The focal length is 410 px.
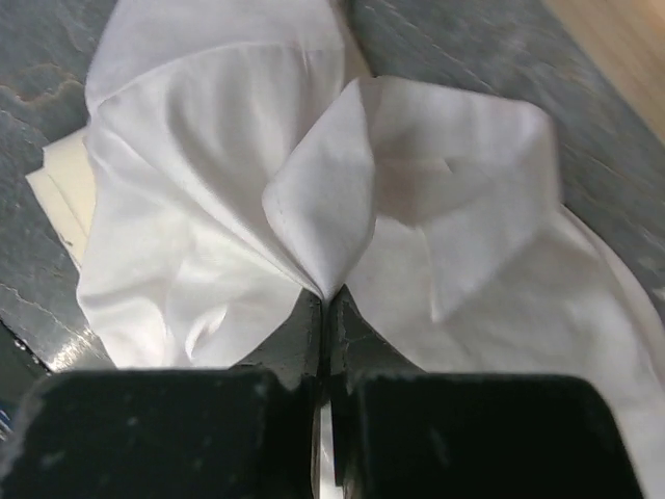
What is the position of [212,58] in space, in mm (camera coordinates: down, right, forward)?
(-78, -49, 164)

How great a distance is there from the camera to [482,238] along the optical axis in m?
0.206

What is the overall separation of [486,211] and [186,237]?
0.148 meters

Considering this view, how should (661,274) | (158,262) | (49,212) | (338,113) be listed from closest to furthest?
(338,113) → (158,262) → (661,274) → (49,212)

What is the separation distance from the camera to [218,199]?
15.5 centimetres

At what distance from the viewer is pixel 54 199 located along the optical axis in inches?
9.88

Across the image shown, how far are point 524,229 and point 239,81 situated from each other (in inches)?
6.06

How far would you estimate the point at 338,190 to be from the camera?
132 mm

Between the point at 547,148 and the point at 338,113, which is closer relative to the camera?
the point at 338,113

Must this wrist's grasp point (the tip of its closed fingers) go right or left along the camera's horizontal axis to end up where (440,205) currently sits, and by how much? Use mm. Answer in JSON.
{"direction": "right", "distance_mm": 57}

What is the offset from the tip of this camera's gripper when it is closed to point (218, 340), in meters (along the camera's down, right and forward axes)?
(0.021, -0.046, 0.020)

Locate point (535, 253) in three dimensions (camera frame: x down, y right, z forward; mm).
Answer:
(1, 105, 209)

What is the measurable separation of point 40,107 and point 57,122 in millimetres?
14

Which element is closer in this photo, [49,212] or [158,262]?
[158,262]

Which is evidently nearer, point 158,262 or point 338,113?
point 338,113

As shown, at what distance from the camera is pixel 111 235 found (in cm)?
19.5

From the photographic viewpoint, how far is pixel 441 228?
0.207 meters

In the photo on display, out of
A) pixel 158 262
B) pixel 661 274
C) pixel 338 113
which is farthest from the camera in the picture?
pixel 661 274

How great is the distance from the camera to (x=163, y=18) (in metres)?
0.176

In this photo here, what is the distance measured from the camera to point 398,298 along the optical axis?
0.689 ft

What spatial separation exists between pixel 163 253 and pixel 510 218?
173 millimetres

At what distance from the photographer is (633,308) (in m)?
0.218

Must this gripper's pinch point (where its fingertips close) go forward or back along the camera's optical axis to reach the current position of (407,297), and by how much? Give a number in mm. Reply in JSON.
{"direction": "forward", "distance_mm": 61}

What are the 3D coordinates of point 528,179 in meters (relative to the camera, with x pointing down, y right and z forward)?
(-0.037, 0.101, 0.208)

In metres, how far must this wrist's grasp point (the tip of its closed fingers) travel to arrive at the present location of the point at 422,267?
0.077

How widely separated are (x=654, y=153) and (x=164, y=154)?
0.779ft

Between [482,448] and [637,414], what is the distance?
25.1cm
